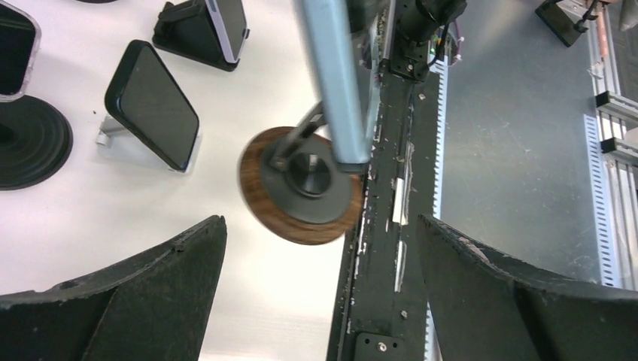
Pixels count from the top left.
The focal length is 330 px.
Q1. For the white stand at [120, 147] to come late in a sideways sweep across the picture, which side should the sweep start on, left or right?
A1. right

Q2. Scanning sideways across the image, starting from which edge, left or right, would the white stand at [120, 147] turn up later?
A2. right

